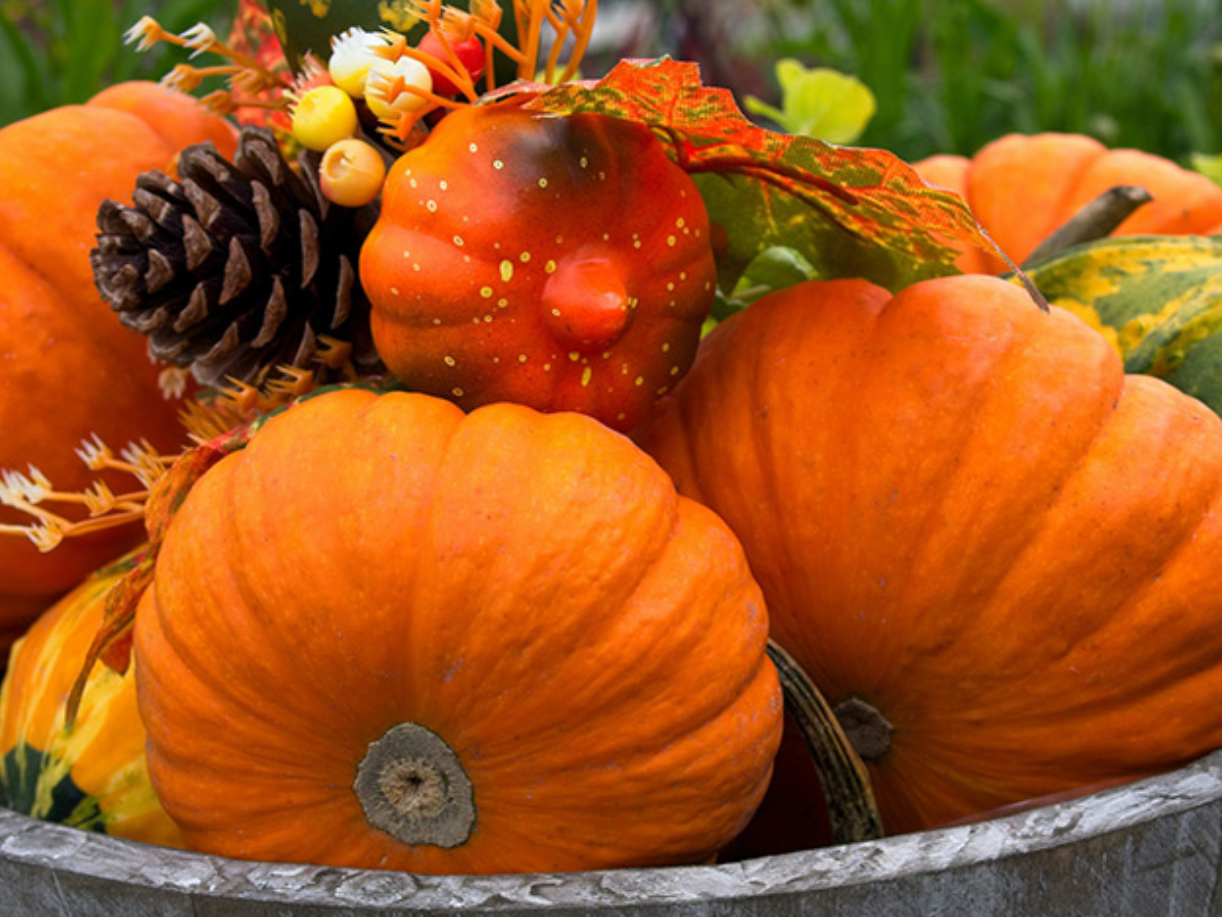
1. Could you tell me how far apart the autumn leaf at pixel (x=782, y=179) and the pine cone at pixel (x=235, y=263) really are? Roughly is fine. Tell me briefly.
Somewhere around 11 cm.
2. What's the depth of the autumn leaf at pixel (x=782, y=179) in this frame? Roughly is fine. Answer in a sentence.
I'd say 59 cm.
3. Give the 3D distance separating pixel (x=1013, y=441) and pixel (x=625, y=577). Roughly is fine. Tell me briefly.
About 9 cm.
